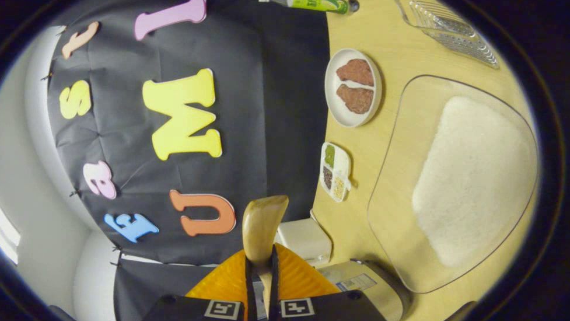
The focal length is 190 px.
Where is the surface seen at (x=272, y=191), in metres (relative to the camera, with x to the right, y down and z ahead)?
(-0.049, 0.146, 0.759)

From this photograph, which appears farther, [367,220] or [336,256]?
[336,256]

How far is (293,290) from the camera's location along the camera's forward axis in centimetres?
7.3

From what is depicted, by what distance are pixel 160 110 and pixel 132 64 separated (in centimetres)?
27.5

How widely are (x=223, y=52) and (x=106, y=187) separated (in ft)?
3.154

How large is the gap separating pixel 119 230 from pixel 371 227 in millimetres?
1348

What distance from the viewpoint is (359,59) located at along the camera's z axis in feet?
1.134

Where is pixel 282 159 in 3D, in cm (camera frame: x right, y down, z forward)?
(-0.8, -0.4, 71.3)

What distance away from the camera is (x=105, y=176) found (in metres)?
0.628

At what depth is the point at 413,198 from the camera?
10.68 inches

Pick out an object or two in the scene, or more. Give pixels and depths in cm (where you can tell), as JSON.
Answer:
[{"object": "spoon", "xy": [263, 224], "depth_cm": 10.9}, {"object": "green bottle", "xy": [310, 0]}, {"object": "ridged clear tray", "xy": [444, 26]}, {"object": "small divided dish", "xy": [336, 170], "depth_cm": 53.4}, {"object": "clear rice container", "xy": [467, 181]}]

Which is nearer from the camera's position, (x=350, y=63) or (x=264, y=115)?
(x=350, y=63)

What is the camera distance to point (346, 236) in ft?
1.640

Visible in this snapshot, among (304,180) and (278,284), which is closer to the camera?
(278,284)

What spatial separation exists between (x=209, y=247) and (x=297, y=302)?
102.5cm

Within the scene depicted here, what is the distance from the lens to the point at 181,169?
69.2 centimetres

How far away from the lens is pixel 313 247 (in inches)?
21.47

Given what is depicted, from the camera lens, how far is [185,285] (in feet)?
2.378
